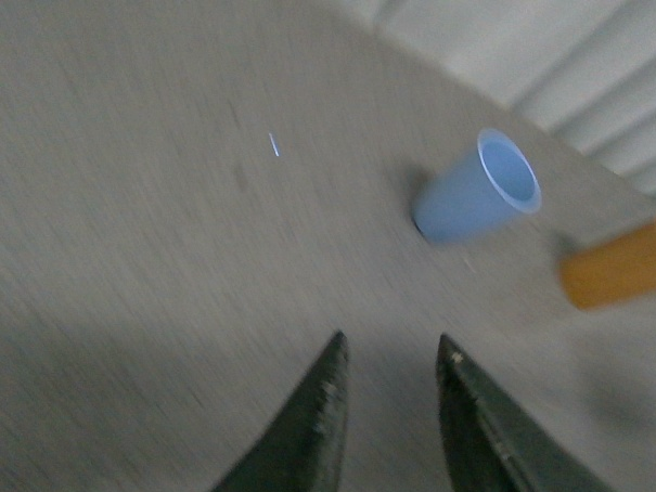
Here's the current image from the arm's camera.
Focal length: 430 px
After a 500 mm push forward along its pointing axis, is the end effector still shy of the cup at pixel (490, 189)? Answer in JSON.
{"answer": false}
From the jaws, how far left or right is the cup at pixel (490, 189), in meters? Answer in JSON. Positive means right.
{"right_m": 0.112}
